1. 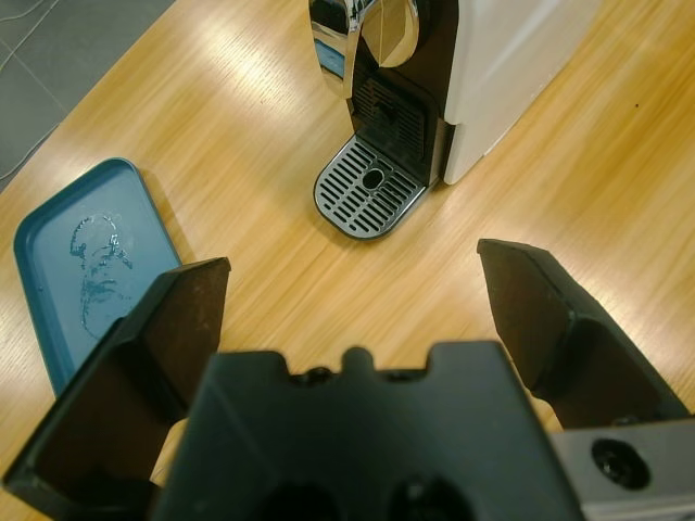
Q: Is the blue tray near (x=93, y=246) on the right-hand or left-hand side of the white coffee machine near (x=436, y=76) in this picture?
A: left
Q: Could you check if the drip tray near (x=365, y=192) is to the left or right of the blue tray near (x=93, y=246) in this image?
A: right
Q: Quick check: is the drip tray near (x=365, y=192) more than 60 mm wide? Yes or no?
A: yes
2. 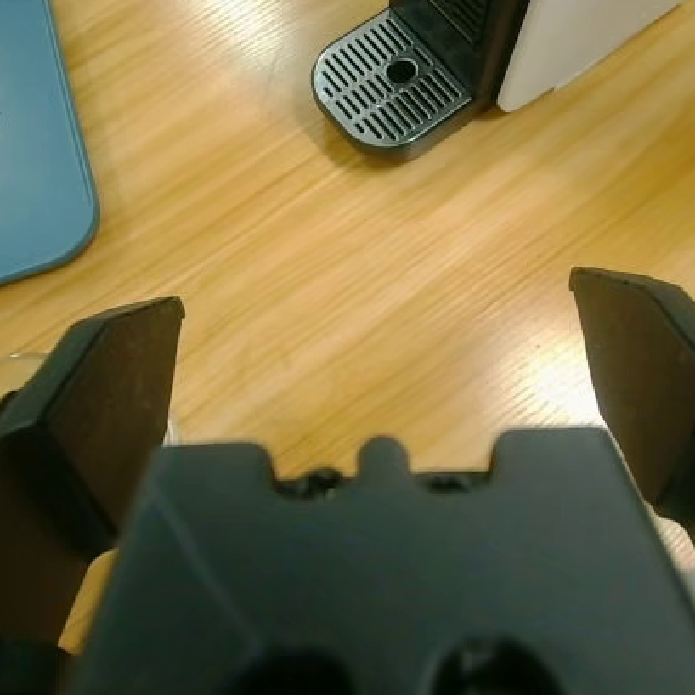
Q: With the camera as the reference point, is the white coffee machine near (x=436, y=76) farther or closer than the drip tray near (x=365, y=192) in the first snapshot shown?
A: closer
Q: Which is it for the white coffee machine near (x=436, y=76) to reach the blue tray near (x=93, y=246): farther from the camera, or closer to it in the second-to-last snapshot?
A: farther
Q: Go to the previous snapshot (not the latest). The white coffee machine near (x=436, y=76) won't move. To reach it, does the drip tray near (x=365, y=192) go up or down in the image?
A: up
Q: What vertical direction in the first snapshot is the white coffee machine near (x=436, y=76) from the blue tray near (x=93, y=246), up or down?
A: up
